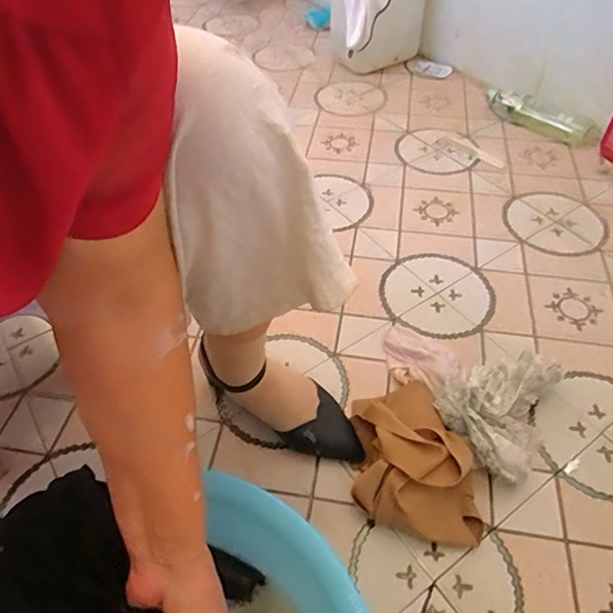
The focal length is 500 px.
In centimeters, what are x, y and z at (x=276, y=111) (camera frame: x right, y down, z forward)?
(-1.8, -11.9, 30.8)

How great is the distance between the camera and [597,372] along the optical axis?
70.0 centimetres

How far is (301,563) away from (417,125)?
96.3cm

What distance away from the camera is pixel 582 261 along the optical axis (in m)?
0.852

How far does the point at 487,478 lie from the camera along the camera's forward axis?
1.970 feet

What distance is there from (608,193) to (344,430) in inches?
28.16

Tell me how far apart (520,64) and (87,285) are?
1.271 metres

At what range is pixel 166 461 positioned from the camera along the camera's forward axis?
0.361 metres

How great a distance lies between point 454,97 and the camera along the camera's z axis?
118.5 cm

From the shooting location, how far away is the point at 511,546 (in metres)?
0.558

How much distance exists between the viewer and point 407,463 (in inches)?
21.99

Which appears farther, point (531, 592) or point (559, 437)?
point (559, 437)

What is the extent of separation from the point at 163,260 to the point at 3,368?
548mm

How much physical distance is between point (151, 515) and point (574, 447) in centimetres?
51.7

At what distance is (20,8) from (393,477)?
0.519 m

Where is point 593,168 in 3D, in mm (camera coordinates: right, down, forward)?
(566, -272, 994)

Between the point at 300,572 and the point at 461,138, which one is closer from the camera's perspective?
the point at 300,572

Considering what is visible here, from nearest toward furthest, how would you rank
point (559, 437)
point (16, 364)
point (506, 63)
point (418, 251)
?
point (559, 437) < point (16, 364) < point (418, 251) < point (506, 63)

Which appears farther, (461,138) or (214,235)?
(461,138)

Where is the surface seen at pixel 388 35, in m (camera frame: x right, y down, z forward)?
(0.211, -0.699, 1.302)

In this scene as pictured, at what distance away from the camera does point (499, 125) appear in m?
1.109

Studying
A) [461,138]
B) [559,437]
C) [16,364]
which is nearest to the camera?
[559,437]

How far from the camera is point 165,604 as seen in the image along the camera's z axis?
1.248 feet
